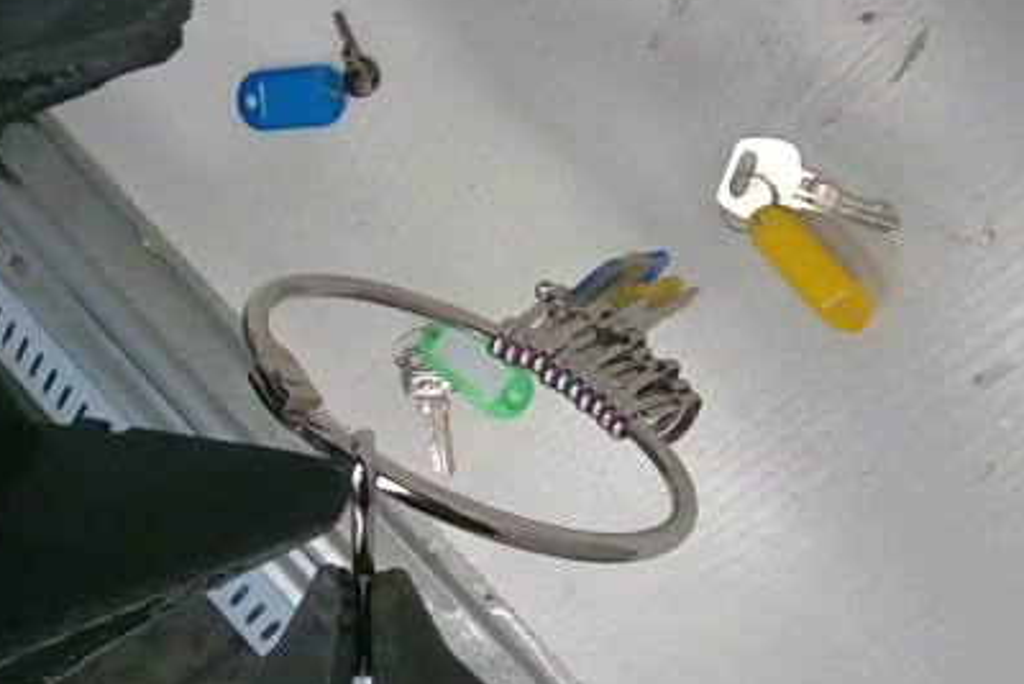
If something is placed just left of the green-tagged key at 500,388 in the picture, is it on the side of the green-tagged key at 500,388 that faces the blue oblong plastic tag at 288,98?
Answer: yes
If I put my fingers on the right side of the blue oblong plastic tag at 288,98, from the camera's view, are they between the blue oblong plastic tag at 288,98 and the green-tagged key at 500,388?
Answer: yes
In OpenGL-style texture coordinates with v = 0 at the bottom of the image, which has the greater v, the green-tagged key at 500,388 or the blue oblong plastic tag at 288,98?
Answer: the blue oblong plastic tag
